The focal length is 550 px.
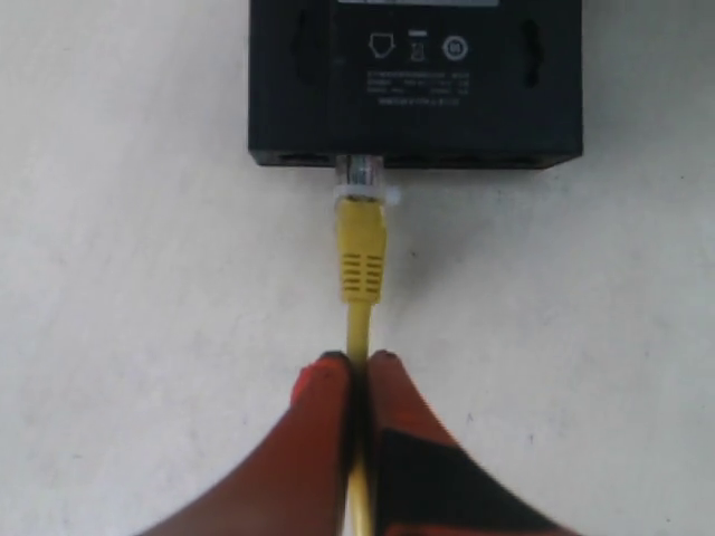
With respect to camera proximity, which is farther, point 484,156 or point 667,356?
point 667,356

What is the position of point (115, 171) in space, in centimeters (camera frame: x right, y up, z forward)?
(-6.4, 1.9, 14.7)

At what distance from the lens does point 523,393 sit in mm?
153

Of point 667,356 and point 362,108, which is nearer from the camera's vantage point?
point 362,108

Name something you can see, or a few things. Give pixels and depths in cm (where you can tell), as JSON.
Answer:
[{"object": "cable", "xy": [360, 251]}, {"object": "box", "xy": [447, 112], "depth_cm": 12.7}, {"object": "clear plug", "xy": [360, 172]}]

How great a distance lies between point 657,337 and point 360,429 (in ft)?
0.325

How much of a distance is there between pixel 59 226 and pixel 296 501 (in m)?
0.113

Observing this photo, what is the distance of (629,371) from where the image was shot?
156mm

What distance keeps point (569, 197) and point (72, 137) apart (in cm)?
13.6

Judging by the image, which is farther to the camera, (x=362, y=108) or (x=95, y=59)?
(x=95, y=59)

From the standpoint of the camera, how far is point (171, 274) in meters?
0.147

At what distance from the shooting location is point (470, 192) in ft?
0.506

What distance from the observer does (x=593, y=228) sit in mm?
157

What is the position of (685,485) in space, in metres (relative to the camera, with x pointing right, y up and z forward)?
(0.093, -0.068, 0.156)

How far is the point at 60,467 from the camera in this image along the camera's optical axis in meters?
0.143

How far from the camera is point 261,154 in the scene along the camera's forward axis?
13.1 cm

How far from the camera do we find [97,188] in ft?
0.481

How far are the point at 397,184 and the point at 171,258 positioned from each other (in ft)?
0.211
